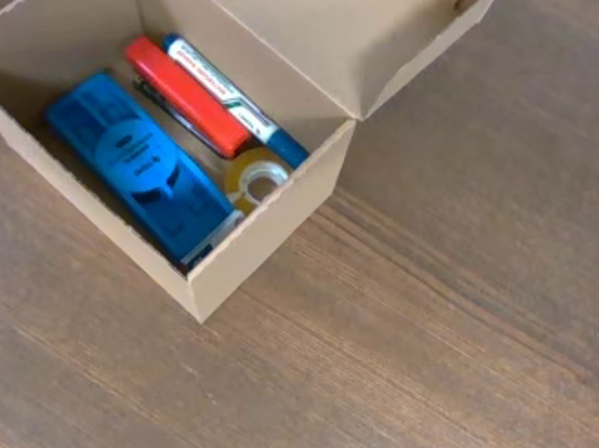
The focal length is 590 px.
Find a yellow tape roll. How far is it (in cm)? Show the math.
Pixel: (259, 166)
Endpoints: (229, 197), (275, 155)
Apparent size = √((275 − 229)² + (197 − 155)²) = 62 px
Physical size ≈ 4.4 cm
Distance from the camera = focal length × physical size ÷ apparent size = 590 × 4.4 ÷ 62 = 41.9 cm
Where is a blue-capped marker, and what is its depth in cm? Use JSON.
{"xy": [239, 104], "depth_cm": 39.9}
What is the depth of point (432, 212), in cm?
43.5
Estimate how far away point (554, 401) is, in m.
0.406
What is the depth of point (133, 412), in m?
0.378
